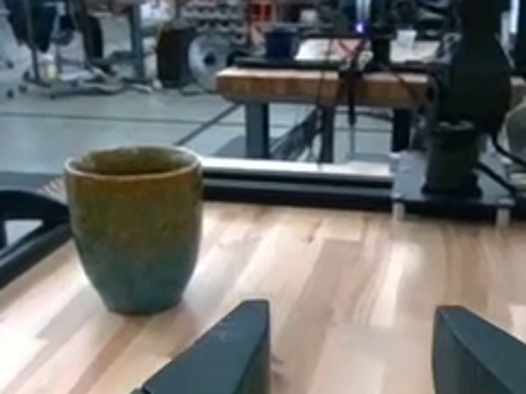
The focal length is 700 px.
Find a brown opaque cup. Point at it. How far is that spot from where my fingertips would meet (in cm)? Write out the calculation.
Where the fingertips would meet: at (362, 342), depth ≈ 11.0 cm
Brown opaque cup: at (130, 182), depth ≈ 49.1 cm
Ahead = object depth - fingertip depth = 49.1 - 11.0 = 38.1 cm
Right of the fingertips ≈ -12.6 cm
Down from the fingertips ≈ -4.5 cm
Total distance = √(ahead² + right² + down²) = √(38.1² + (-12.6)² + (-4.5)²) = 40.4 cm
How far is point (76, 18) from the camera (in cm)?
528.4
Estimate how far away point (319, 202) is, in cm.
78.9
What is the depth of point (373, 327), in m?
0.524
